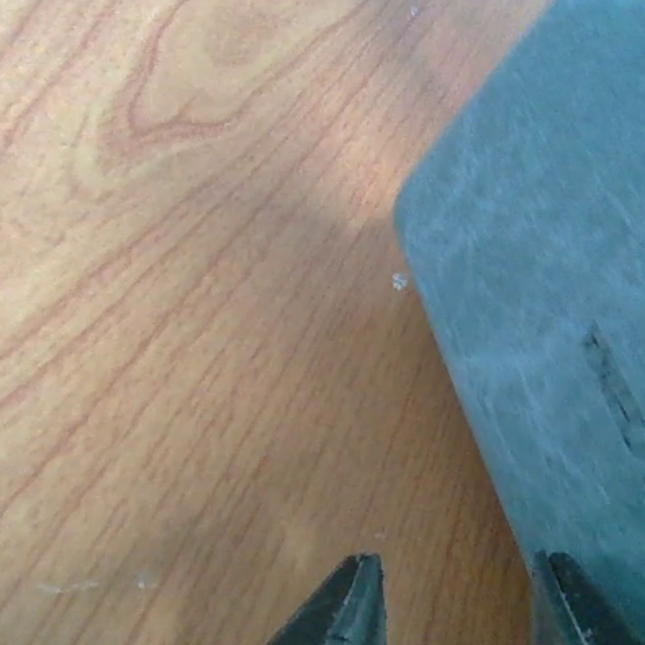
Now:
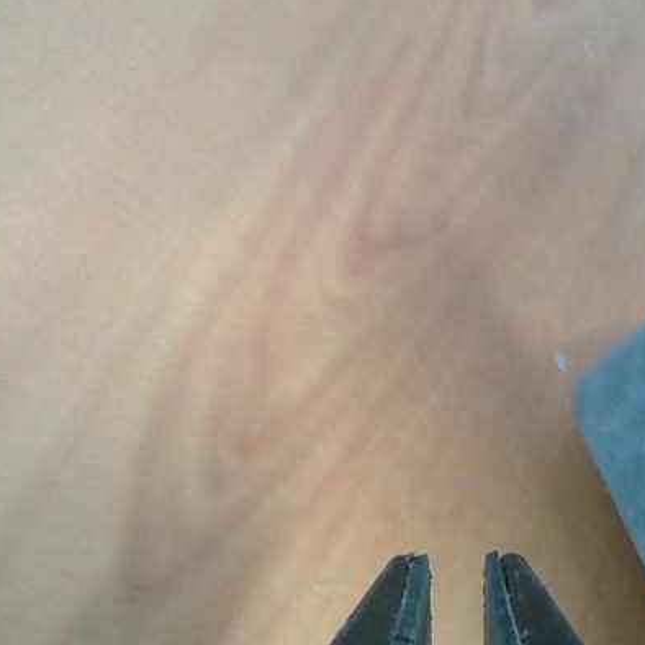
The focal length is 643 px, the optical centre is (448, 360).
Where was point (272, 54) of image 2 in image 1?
out of view
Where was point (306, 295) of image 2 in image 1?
[42, 182]
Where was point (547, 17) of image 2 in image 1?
out of view
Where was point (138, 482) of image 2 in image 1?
out of view
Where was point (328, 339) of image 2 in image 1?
[74, 241]
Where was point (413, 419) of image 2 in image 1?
[202, 347]
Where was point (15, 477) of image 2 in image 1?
out of view
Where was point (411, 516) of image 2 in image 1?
[199, 474]
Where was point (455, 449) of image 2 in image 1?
[263, 384]
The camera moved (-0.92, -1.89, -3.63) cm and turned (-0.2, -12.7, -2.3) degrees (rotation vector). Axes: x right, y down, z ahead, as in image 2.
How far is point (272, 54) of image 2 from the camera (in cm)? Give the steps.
In image 1: out of view, so can't triangulate
Estimated depth ≈ 19.8 cm
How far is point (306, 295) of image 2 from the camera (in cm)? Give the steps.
In image 1: (42, 182)
Lens distortion: small
With the camera's turn undone = (42, 182) rotated by (0.2, 12.7, 2.3) degrees = (226, 186)
Disparity in y = 186 - 295 = -109 px
Pixels from centre = 186 - 360 = -174 px
Depth = (focal length * move down - pixels from centre * move ahead) / disparity = (643 * (-1.89) - (-174) * (-3.63)) / (-109) = (-1215.27 - 631.62) / (-109) = -1846.89 / (-109) = 16.9 cm
